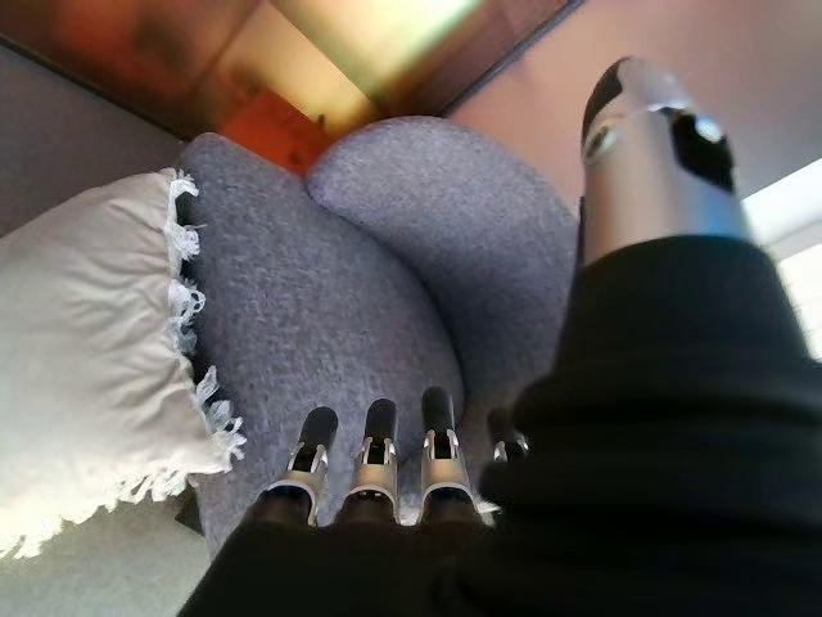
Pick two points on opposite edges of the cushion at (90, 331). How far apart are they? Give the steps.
Real size ≈ 33.6 cm
Edge pixels: (66, 203), (122, 501)
Size in the image = sqrt((122 - 66)^2 + (501 - 203)^2) = 303 px
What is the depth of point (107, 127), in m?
0.880
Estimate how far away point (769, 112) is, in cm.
74.5
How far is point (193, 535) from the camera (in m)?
0.629
